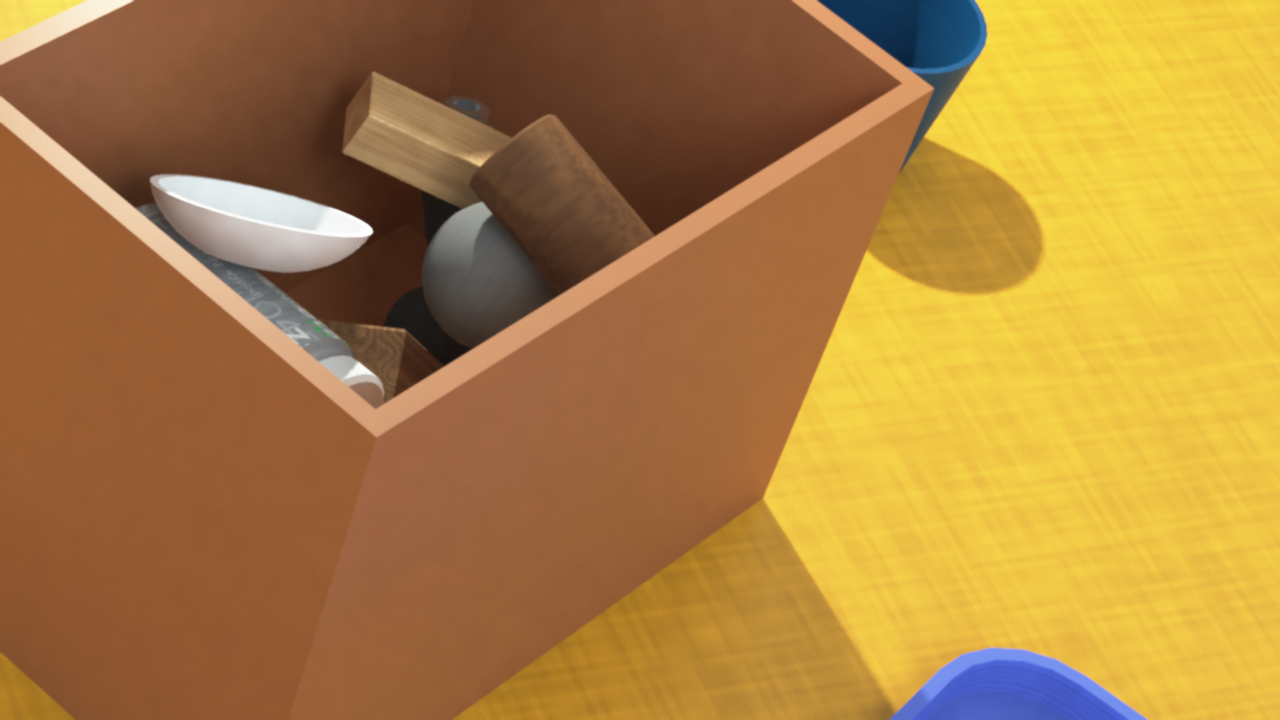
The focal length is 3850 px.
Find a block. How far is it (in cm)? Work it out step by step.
Pixel: (418, 140)
Edge pixels: (347, 107), (477, 168)
Size in the image = sqrt((477 - 347)^2 + (168 - 107)^2) = 144 px
Actual size: about 5.4 cm
Distance = focal length * actual size / size in the image = 3850 * 5.4 / 144 = 144.4 cm
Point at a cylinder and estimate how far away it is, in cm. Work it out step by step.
Pixel: (558, 204)
Edge pixels: (516, 242), (601, 172)
Size in the image = sqrt((601 - 516)^2 + (242 - 172)^2) = 110 px
Actual size: about 3.9 cm
Distance = focal length * actual size / size in the image = 3850 * 3.9 / 110 = 136.5 cm
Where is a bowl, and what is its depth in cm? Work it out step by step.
Pixel: (254, 239)
Edge pixels: (156, 202), (352, 251)
Size in the image = sqrt((352 - 156)^2 + (251 - 202)^2) = 202 px
Actual size: about 7.0 cm
Distance = focal length * actual size / size in the image = 3850 * 7.0 / 202 = 133.4 cm
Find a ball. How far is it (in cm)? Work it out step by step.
Pixel: (479, 278)
Edge pixels: (432, 315), (517, 245)
Size in the image = sqrt((517 - 432)^2 + (315 - 245)^2) = 110 px
Actual size: about 4.2 cm
Distance = focal length * actual size / size in the image = 3850 * 4.2 / 110 = 147.0 cm
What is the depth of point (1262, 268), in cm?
172.7
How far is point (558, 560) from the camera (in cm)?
139.4
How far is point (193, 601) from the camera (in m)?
1.290
